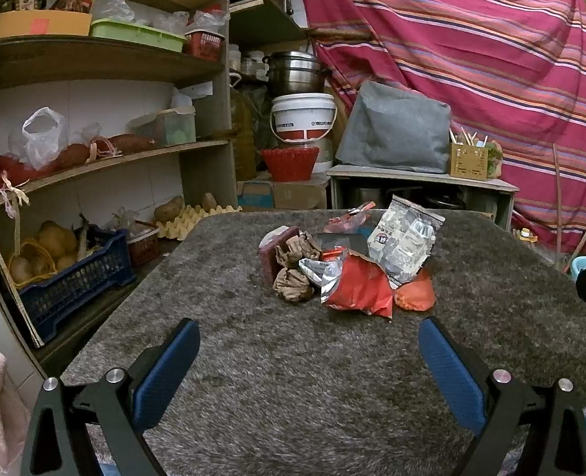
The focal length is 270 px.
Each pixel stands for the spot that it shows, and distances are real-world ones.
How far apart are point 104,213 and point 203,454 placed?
2.626 ft

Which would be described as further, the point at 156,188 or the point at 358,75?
the point at 358,75

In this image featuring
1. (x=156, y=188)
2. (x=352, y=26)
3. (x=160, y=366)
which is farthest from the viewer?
(x=352, y=26)

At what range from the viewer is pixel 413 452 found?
0.420 ft

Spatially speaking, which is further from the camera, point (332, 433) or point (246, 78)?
point (246, 78)

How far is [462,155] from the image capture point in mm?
819

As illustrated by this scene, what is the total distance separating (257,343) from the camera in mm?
257

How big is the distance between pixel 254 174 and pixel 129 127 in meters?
0.601

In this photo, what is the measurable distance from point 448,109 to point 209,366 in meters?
1.102

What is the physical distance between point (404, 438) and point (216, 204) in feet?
3.154

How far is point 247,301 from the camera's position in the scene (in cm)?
33.0

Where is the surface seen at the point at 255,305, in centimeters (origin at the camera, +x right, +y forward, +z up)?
(-4.6, 32.0, -8.3)

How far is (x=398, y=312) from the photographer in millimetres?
282

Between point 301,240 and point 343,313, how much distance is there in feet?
0.390

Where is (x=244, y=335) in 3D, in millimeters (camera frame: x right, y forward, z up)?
(-53, 270, -103)

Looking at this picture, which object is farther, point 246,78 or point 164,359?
point 246,78

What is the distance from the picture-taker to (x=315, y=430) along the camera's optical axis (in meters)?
0.161

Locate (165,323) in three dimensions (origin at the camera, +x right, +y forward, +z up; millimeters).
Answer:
(-155, 284, -101)

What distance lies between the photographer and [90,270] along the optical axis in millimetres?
452

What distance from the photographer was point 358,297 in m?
0.265

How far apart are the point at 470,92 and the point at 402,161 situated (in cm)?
59.7

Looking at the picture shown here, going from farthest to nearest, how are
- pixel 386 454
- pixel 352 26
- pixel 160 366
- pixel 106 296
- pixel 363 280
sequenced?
pixel 352 26, pixel 106 296, pixel 363 280, pixel 386 454, pixel 160 366

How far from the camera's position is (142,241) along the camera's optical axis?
63.1cm
